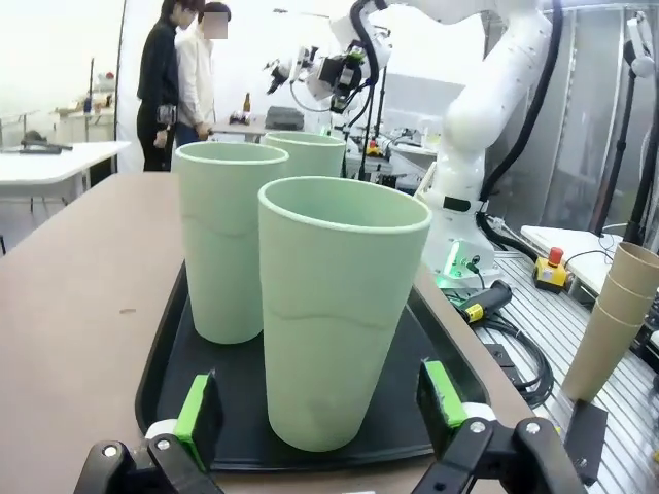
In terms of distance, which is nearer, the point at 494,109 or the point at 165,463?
the point at 165,463

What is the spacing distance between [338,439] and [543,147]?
9.976 ft

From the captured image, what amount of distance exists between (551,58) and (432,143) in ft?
5.532

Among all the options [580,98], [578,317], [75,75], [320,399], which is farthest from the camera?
[75,75]

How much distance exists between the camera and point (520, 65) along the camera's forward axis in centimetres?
56.7

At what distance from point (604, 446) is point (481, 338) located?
0.284 meters

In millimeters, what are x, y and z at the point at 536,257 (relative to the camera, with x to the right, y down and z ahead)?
(545, 8, 850)

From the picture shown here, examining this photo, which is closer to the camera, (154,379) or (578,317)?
(154,379)

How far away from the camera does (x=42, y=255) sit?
39.7 centimetres

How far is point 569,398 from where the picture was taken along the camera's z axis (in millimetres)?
457

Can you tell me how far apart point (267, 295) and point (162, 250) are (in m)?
0.338

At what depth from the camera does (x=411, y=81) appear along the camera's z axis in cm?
204.6

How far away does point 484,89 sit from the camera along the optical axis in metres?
0.585

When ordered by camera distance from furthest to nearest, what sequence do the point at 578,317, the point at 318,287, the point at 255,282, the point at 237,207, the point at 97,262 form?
the point at 578,317, the point at 97,262, the point at 255,282, the point at 237,207, the point at 318,287

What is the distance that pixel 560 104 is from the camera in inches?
87.32

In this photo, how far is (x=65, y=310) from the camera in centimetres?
30.8

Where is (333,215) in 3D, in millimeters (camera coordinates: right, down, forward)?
(6, -23, 221)

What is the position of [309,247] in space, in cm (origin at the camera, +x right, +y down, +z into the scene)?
(-0.6, -0.3, 14.9)

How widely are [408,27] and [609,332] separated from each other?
248.2cm

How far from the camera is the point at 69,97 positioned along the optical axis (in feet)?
9.881

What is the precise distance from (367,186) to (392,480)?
0.181 m

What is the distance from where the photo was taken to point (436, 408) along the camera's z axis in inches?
4.68
